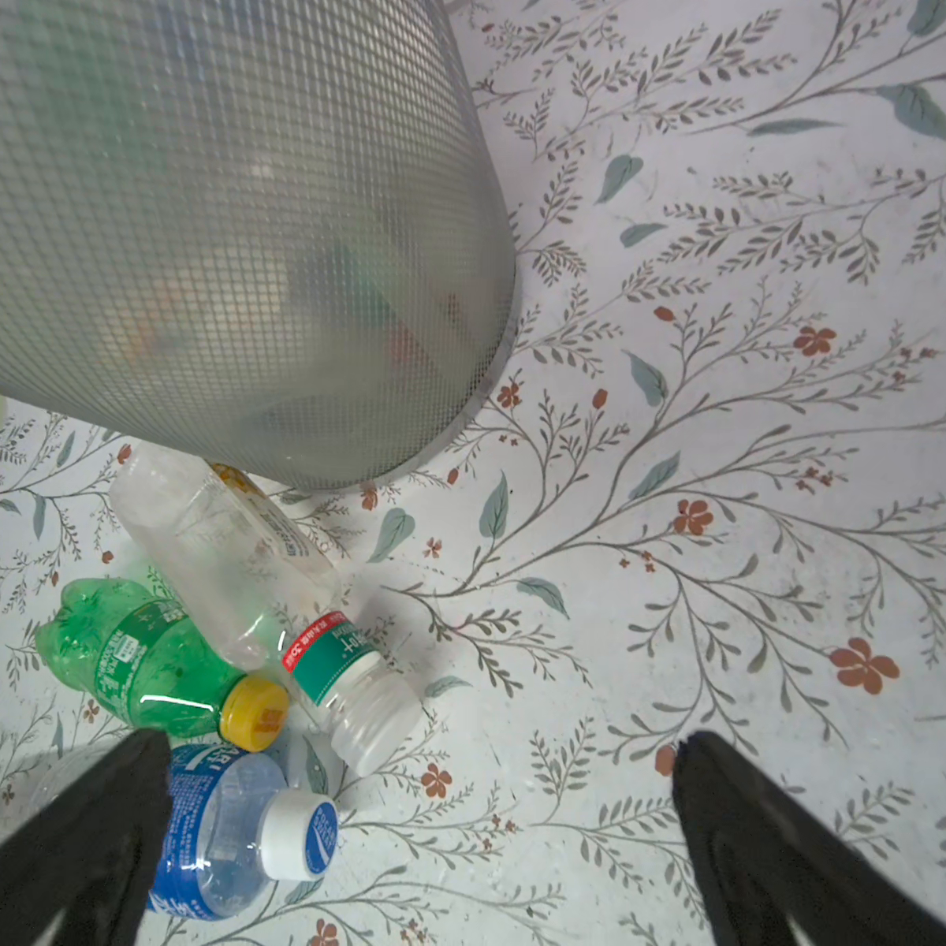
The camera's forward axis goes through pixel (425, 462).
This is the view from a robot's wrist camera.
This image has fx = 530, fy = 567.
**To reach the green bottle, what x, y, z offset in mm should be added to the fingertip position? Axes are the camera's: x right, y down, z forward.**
-155, 40, 178

